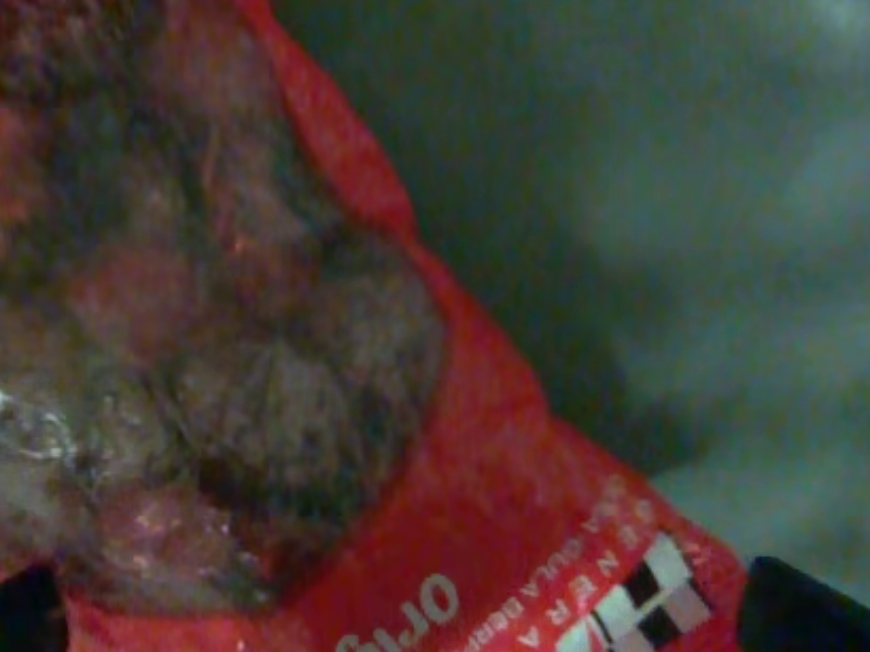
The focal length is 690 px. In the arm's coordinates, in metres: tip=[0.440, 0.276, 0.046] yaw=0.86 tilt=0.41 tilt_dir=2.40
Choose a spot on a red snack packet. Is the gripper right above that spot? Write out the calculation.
Red snack packet: pixel (597, 644)
Going straight down, the gripper lands at: (398, 542)
Offset right in the picture ≈ 0.026 m
Offset up in the picture ≈ -0.004 m
Picture right, in the arm's axes = (cos(yaw), sin(yaw)) = (cos(0.86), sin(0.86)) = (0.652, 0.758)
Picture up, in the arm's axes = (-sin(yaw), cos(yaw)) = (-0.758, 0.652)
Move = offset right * picture right + offset up * picture up = 0.026 * (0.652, 0.758) + (-0.004) * (-0.758, 0.652) = (0.020, 0.017) m
Target = tip + move = (0.440, 0.276) + (0.020, 0.017) = (0.460, 0.293) m
Length of the move = sqrt(0.020^2 + 0.017^2) = 0.026 m
Lined up (within 0.02 m)? 0.026 >= 0.02, so no
